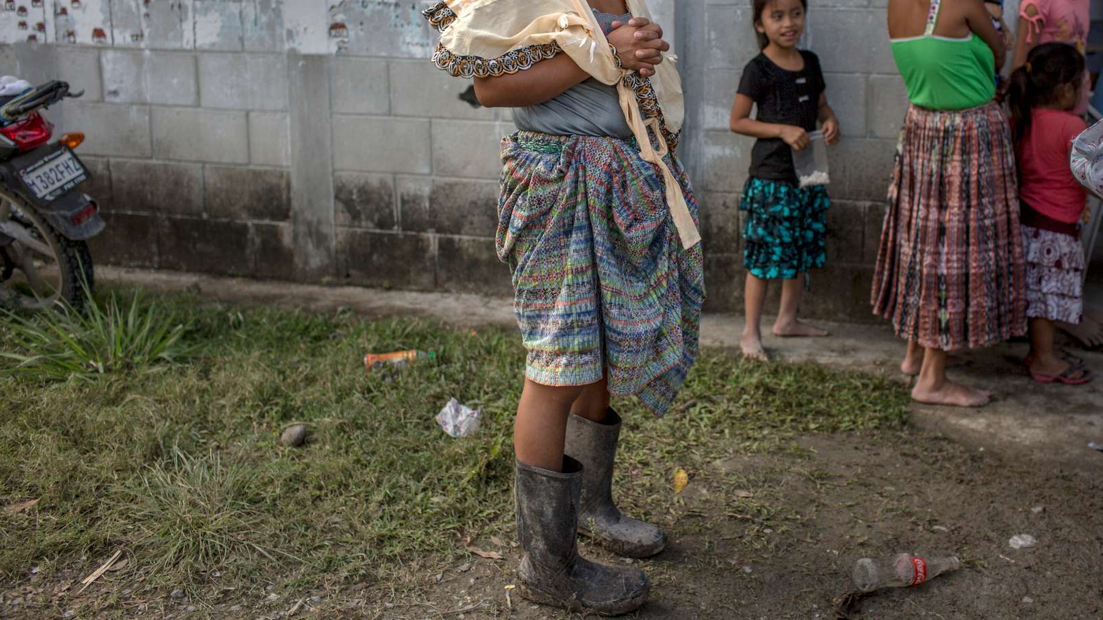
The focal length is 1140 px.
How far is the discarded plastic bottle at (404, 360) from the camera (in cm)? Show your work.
Endpoints: (363, 362), (436, 354)
Physical span: about 28.5 cm
Span in the image = sqrt((436 - 363)^2 + (362 - 354)^2) = 73 px
Depth = focal length * physical span / span in the image = 1140 * 28.5 / 73 = 445.1 cm
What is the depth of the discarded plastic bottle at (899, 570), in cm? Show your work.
Endpoints: (851, 576), (960, 563)
Physical span: about 29.2 cm
Span in the image = sqrt((960 - 851)^2 + (576 - 563)^2) = 110 px
Depth = focal length * physical span / span in the image = 1140 * 29.2 / 110 = 302.6 cm
